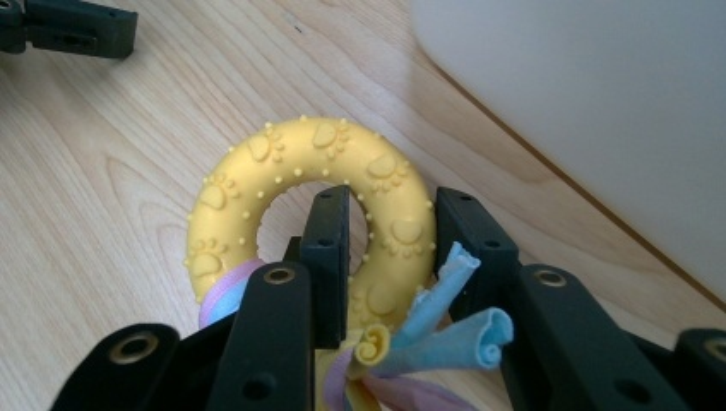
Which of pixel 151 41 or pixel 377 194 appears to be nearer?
pixel 377 194

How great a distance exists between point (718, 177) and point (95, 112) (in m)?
0.237

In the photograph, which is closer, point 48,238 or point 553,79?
point 553,79

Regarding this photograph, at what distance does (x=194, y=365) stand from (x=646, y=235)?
0.139 m

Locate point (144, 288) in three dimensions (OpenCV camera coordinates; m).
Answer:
(-0.088, 0.034, 0.149)

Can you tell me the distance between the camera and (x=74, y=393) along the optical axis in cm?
4.9

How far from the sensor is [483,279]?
77 millimetres

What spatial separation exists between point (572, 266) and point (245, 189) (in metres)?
0.117

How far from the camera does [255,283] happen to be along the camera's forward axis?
0.070 metres

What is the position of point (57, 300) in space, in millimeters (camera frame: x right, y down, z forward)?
(-126, 39, 152)

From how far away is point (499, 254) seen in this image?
7.5cm

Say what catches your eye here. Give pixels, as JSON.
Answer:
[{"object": "yellow ring toy", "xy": [312, 201]}]

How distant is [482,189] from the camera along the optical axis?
0.147 meters

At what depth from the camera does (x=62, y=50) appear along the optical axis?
16.8cm

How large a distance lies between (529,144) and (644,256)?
2.26 inches

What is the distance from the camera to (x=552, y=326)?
0.194 ft

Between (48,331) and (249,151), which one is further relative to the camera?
(48,331)

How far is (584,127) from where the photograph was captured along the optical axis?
0.113 meters
